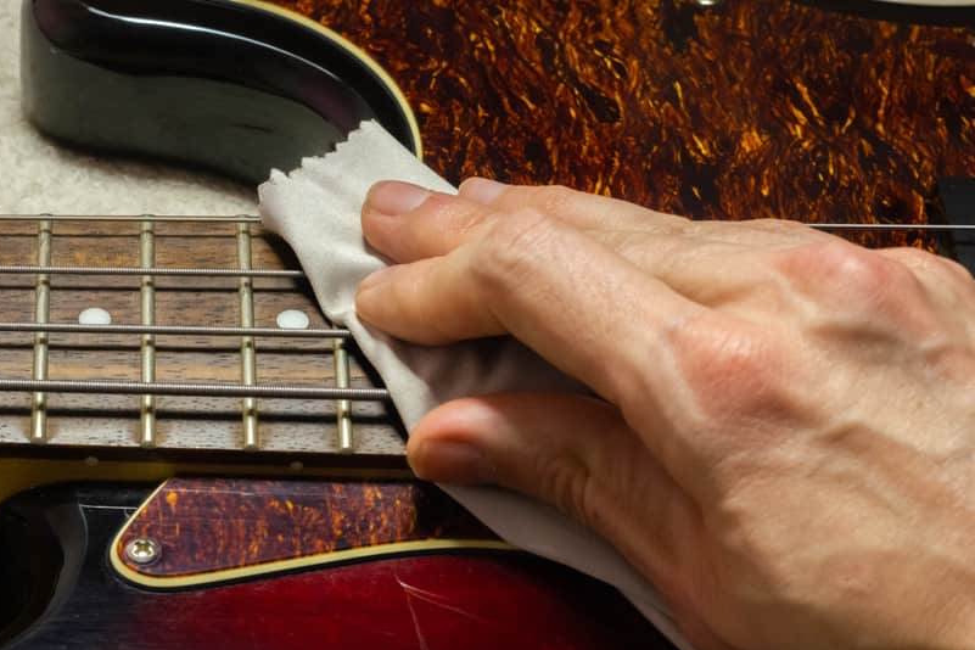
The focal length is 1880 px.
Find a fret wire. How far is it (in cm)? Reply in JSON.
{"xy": [41, 337], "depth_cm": 49.8}
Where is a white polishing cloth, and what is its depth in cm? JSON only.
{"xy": [435, 370], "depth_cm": 48.3}
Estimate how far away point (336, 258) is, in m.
0.505
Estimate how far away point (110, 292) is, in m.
0.515
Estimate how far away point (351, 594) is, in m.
0.472
